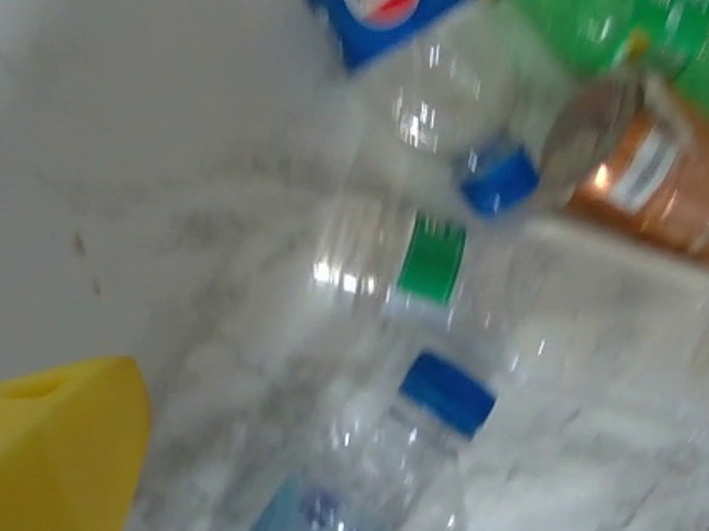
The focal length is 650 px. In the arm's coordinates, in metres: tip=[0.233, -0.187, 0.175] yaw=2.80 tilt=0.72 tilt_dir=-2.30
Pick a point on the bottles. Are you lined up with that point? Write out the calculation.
Bottles: at (645, 2)
Going straight down, the gripper lands at: (301, 325)
Offset right in the picture ≈ 0.113 m
Offset up in the picture ≈ 0.120 m
Picture right, in the arm's axes = (cos(yaw), sin(yaw)) = (cos(2.80), sin(2.80)) = (-0.942, 0.335)
Picture up, in the arm's axes = (-sin(yaw), cos(yaw)) = (-0.335, -0.942)
Move = offset right * picture right + offset up * picture up = 0.113 * (-0.942, 0.335) + 0.120 * (-0.335, -0.942) = (-0.147, -0.075) m
Target = tip + move = (0.233, -0.187) + (-0.147, -0.075) = (0.086, -0.262) m
Distance to move = sqrt((-0.147)^2 + (-0.075)^2) = 0.165 m
Lined up (within 0.02 m)? 0.165 >= 0.02, so no
